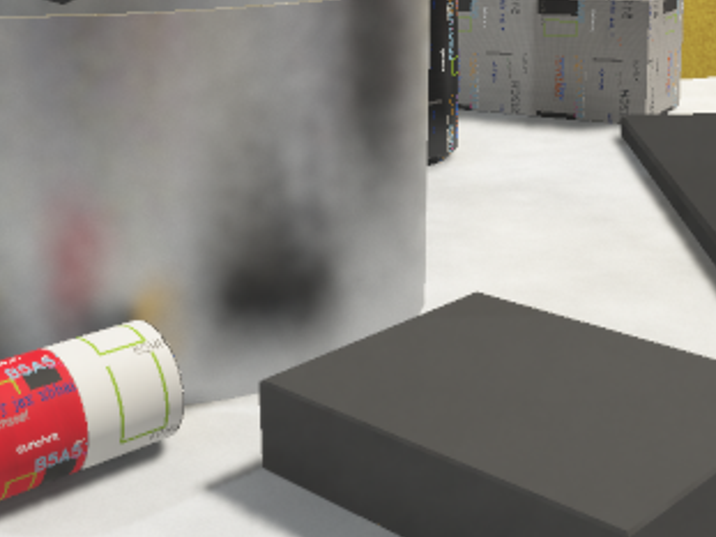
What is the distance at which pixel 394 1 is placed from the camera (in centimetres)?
35.6

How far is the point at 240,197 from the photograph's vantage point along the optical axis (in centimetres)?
33.5

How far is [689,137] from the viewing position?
0.617 m

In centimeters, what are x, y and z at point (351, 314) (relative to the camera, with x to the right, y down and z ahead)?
(-0.2, 1.4, 37.1)

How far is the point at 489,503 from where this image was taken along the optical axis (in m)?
0.257

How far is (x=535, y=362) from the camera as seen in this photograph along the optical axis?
31.1 centimetres

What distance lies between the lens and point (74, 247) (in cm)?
33.2

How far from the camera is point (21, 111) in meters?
0.319

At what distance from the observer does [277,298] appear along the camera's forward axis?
35.1 centimetres

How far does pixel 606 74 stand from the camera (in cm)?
70.3
